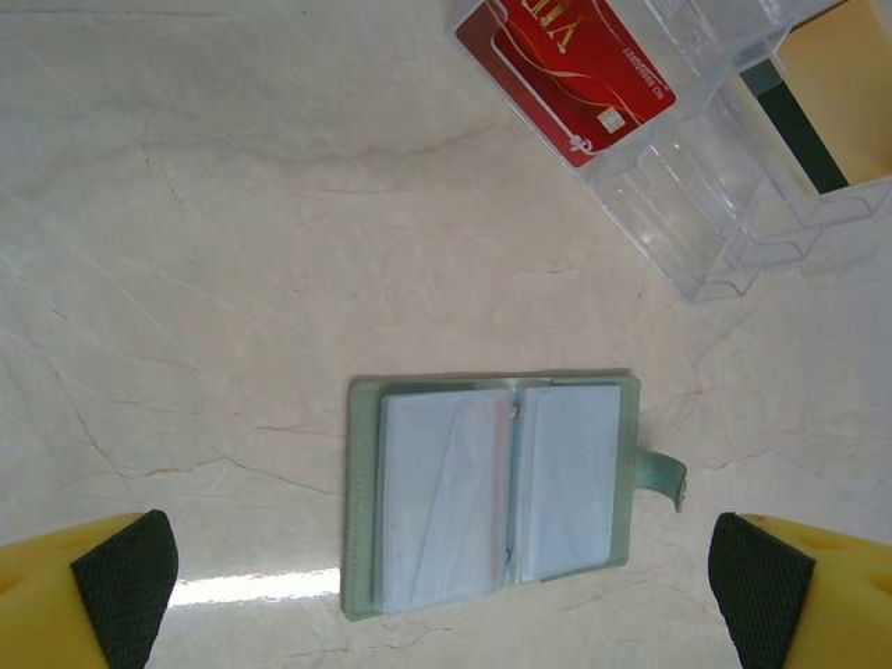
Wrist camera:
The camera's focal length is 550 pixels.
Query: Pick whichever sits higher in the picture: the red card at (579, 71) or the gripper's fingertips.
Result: the red card at (579, 71)
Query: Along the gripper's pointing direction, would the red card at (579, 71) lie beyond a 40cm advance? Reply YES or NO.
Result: NO
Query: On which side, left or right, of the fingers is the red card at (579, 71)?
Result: right
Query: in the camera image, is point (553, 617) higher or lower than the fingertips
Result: lower
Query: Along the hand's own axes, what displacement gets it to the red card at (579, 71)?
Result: right by 6.0cm, up by 7.2cm and forward by 19.1cm
